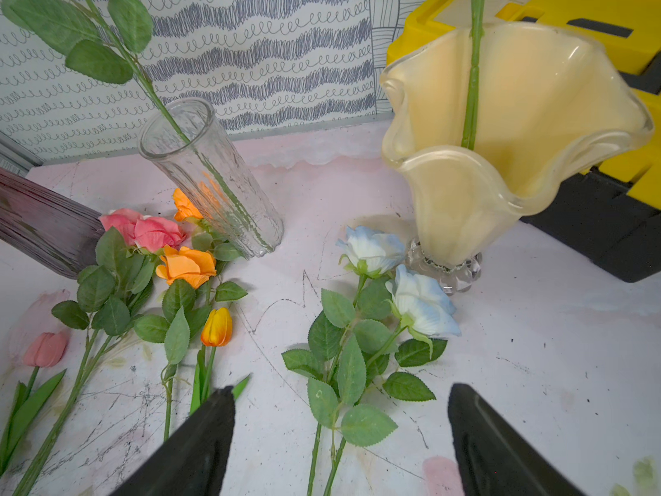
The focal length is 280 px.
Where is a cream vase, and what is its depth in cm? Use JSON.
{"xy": [503, 129], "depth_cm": 22.8}
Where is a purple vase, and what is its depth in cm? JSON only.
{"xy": [22, 206], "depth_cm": 35.0}
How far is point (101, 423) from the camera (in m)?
0.345
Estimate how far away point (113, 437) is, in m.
0.335
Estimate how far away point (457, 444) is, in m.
0.087
